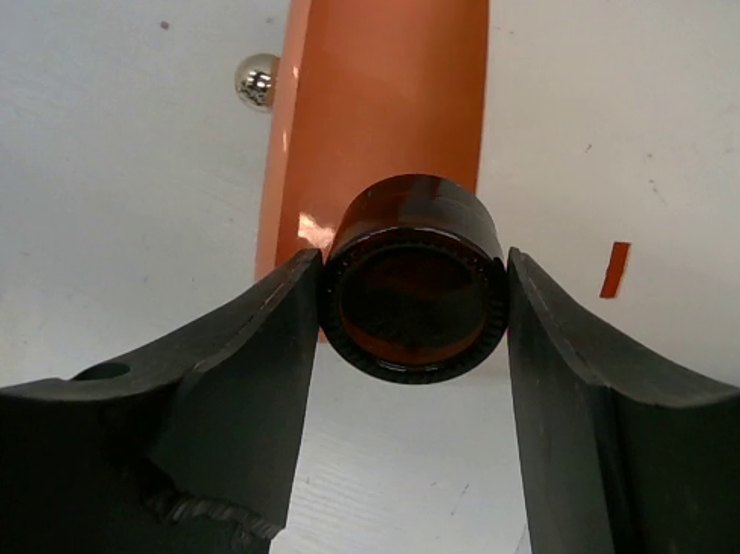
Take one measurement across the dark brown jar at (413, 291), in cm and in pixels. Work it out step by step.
True size ≈ 5.4 cm
Endpoints: (413, 174), (413, 382)
Size in the image = 382 − 174 = 208 px
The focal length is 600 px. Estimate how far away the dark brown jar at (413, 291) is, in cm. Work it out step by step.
Distance from the camera = focal length × true size ÷ size in the image = 600 × 5.4 ÷ 208 = 15.6 cm
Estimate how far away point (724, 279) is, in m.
0.216
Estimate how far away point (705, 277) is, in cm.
21.4
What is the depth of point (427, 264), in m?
0.140
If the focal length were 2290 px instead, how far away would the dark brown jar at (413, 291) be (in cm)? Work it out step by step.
Distance from the camera = focal length × true size ÷ size in the image = 2290 × 5.4 ÷ 208 = 59.5 cm
